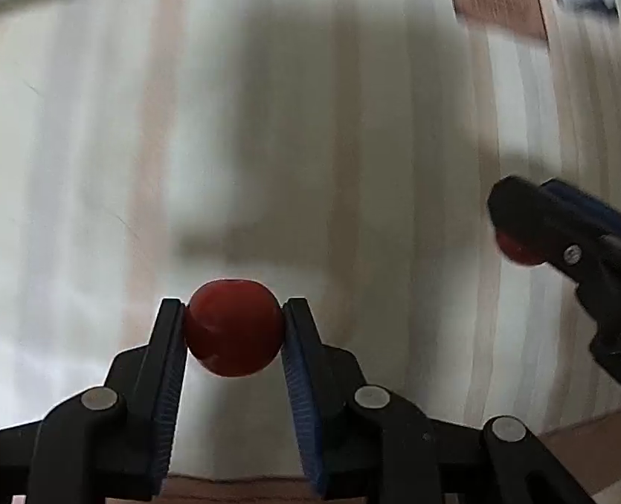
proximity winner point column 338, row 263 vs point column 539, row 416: Point column 338, row 263.
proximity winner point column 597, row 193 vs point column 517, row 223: Point column 517, row 223.
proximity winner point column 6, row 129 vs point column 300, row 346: Point column 300, row 346.
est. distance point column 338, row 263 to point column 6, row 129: 16.4cm.
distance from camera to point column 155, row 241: 18.6cm.
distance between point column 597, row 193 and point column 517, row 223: 18.4cm.
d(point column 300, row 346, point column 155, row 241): 10.9cm.
